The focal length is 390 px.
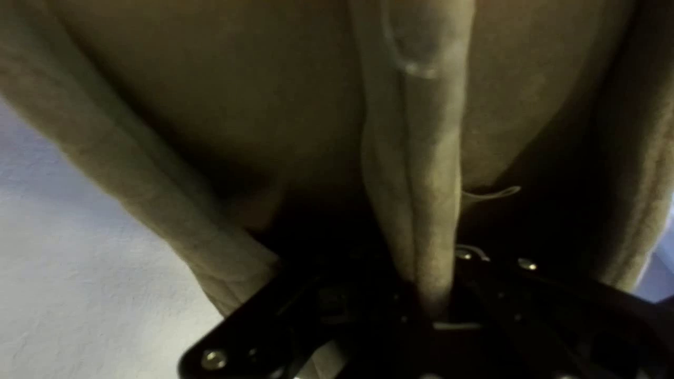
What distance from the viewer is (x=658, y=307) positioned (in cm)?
10.0

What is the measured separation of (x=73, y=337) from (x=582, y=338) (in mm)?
541

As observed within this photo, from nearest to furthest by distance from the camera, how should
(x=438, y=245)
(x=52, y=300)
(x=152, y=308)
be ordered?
1. (x=438, y=245)
2. (x=52, y=300)
3. (x=152, y=308)

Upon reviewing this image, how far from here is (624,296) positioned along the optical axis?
0.104m

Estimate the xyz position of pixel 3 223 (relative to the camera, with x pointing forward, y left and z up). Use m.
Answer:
(0.460, 0.399, -0.039)

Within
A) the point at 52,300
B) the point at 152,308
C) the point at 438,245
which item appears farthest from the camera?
the point at 152,308

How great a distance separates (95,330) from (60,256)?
0.342 feet

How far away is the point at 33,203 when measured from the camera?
19.62 inches

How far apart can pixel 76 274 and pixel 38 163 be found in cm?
16.5

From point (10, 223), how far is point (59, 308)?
0.389 ft

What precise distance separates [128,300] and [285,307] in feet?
1.746

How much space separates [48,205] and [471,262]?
0.579 meters

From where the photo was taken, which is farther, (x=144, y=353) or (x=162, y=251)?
(x=162, y=251)

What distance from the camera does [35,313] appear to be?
442 millimetres

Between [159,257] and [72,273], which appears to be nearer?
[72,273]

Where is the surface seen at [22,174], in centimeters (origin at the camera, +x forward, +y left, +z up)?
(50.4, 41.3, 2.2)

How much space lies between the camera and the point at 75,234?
52.3cm

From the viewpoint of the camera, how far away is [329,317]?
118 millimetres

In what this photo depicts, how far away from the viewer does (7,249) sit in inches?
17.70

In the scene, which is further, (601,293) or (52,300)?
(52,300)

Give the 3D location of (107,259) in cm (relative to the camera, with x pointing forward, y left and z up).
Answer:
(54.1, 32.5, -9.5)

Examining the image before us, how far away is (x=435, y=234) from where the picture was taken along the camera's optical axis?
0.332 feet

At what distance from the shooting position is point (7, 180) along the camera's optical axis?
48.6 cm
